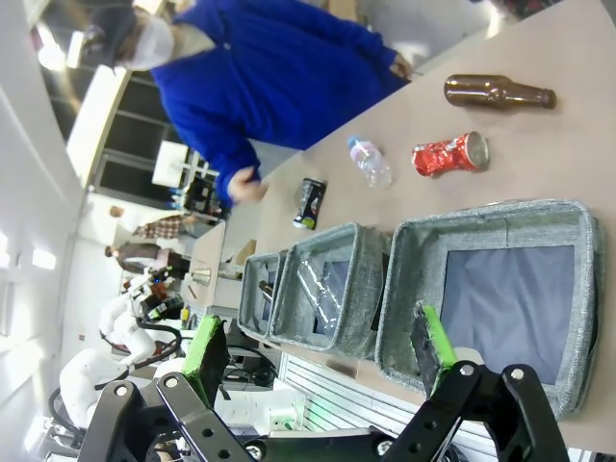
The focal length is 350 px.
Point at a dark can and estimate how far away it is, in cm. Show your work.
Location: (310, 203)
Edges: (303, 228), (315, 180)
Apparent size = √((315 - 303)² + (228 - 180)²) = 49 px
True size ≈ 12.7 cm
Depth = focal length × true size / apparent size = 350 × 12.7 / 49 = 90.7 cm
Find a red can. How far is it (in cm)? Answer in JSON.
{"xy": [450, 153], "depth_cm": 47.5}
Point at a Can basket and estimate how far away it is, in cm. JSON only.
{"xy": [482, 231], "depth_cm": 43.3}
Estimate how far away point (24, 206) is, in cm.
259.7
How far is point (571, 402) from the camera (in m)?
0.255
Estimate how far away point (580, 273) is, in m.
0.296
